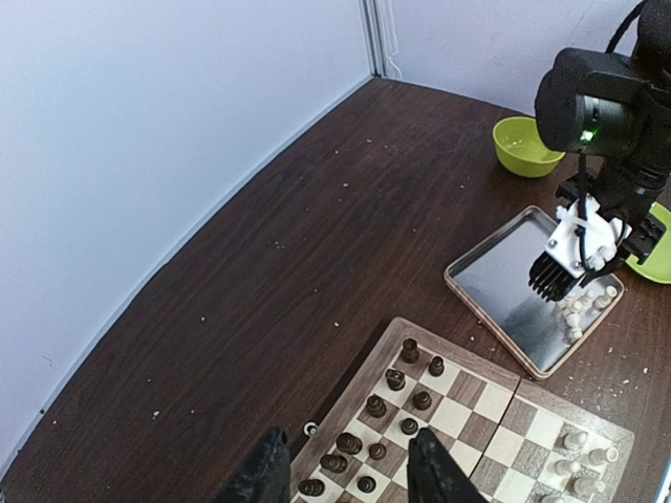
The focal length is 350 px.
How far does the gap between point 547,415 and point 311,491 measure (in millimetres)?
226

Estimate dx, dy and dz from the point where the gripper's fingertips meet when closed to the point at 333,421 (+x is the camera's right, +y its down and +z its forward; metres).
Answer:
(-0.012, 0.098, 0.217)

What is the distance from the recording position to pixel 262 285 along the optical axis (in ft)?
1.461

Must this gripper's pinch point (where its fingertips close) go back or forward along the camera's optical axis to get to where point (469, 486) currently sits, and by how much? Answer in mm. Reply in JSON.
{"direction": "back", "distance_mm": 31}

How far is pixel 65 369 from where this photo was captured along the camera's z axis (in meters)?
0.428

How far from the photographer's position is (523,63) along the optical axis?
542 mm

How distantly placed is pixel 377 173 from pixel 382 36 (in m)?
0.404

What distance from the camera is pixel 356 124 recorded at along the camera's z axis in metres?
0.614

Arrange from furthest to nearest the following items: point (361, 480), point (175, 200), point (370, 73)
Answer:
point (370, 73) > point (175, 200) > point (361, 480)

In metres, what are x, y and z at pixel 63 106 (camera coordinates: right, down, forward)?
(-0.342, -0.189, 0.306)

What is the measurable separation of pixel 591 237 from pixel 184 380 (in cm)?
44.5

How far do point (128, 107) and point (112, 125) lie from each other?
0.032 metres

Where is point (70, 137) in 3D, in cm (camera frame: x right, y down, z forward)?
(-34.3, -15.5, 33.2)

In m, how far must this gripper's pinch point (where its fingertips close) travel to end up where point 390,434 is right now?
0.229

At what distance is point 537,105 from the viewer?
0.693ft

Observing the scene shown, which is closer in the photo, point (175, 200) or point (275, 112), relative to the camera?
point (175, 200)

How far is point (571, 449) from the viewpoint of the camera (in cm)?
24.5

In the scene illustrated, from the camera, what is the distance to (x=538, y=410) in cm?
27.5

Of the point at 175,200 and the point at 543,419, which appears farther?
the point at 175,200

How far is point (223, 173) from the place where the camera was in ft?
1.844

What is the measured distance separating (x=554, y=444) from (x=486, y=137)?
47.1 centimetres

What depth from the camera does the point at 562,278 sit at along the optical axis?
0.230 meters

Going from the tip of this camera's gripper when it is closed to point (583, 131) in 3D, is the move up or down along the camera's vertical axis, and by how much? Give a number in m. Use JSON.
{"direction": "up", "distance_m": 0.133}

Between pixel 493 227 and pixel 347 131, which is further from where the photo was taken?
pixel 347 131

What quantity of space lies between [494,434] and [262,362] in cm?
25.7

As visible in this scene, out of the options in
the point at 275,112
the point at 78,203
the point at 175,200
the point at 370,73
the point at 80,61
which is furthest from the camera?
the point at 370,73

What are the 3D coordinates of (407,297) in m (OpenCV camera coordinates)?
(0.071, 0.040, 0.399)
